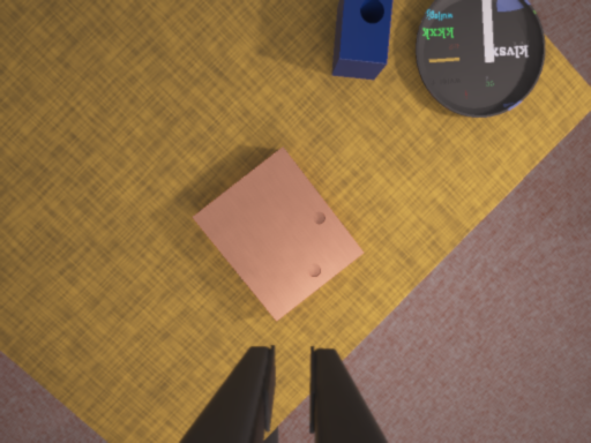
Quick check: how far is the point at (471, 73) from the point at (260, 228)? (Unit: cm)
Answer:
28.3 centimeters
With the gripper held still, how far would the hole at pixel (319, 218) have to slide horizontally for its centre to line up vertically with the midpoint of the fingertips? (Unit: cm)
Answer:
5.5 centimeters
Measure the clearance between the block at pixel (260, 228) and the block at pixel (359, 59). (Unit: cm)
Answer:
9.5 centimeters
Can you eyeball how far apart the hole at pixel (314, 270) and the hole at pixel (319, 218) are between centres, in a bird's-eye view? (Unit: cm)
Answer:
5.4 centimeters
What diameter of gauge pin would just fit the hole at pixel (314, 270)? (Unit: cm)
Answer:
1.4 centimeters
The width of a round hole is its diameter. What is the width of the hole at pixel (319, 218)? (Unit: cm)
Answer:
1.3 centimeters
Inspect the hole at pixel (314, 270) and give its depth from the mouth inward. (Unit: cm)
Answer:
0.3 centimeters
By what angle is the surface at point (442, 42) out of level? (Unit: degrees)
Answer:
0 degrees
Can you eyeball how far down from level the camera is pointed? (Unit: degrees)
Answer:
85 degrees
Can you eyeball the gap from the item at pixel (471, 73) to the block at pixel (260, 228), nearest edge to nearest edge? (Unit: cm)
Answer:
15.9 centimeters
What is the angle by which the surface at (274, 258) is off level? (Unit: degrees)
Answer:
0 degrees
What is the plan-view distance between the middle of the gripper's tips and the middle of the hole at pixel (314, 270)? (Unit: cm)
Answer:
3.7 centimeters
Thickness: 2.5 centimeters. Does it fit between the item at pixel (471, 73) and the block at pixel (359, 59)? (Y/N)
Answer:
Y
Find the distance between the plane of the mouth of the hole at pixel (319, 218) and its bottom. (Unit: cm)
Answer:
0.4 centimeters
